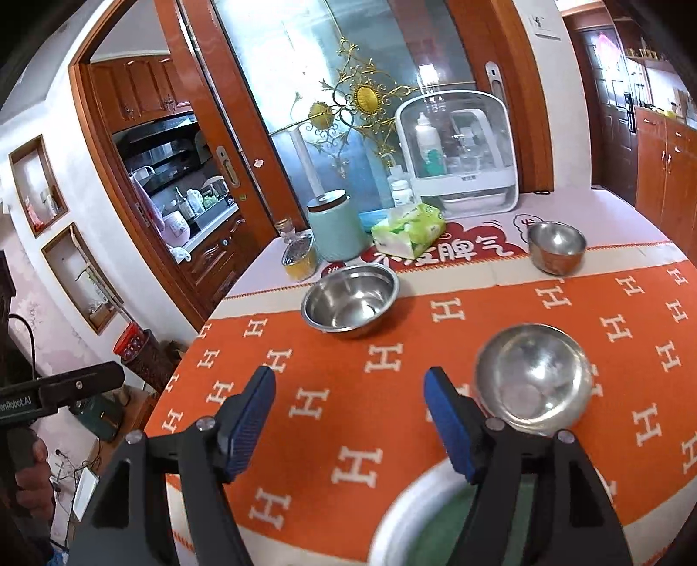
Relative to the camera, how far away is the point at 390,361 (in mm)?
340

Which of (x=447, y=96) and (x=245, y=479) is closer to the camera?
(x=245, y=479)

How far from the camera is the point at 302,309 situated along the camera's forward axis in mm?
402

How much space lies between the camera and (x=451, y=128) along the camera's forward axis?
472mm

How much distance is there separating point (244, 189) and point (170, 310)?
2.902ft

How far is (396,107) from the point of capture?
554 millimetres

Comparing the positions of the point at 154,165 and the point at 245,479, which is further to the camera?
the point at 154,165

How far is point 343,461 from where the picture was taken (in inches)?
9.87

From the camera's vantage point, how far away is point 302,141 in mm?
590

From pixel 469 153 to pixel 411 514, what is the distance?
64.1cm

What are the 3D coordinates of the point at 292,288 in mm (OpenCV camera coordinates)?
(-121, -26, 560)

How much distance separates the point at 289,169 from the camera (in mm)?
720

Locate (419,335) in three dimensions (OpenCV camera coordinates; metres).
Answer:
(0.097, 0.049, 0.357)

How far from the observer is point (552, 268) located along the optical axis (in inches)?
12.84

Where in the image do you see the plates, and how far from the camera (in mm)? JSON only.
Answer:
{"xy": [407, 514], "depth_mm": 174}

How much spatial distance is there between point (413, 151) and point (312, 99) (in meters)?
0.34

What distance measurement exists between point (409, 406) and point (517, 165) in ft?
2.29

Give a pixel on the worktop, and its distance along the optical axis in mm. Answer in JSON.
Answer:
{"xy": [349, 436], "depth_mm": 275}
